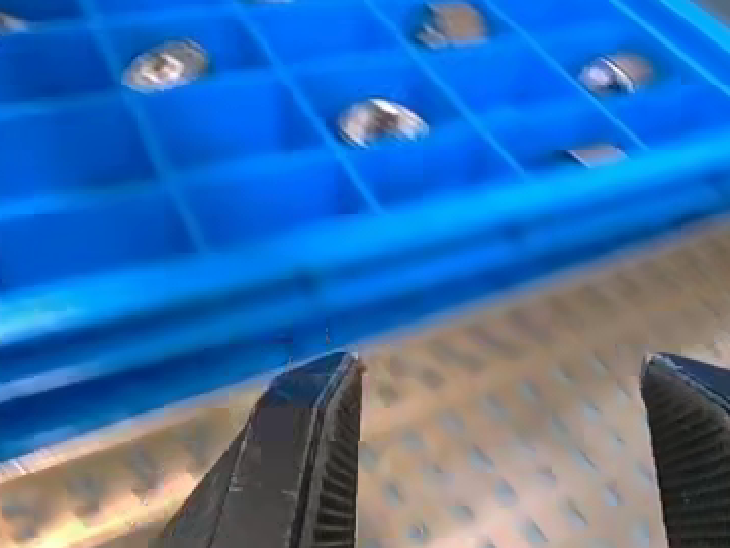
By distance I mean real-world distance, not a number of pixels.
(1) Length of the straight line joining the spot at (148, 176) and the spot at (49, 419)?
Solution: Approximately 10 cm.
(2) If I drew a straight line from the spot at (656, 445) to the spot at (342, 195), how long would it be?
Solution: ~18 cm
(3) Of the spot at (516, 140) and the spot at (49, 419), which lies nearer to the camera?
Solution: The spot at (49, 419) is nearer the lens.
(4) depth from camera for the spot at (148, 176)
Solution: Maybe 27 cm.
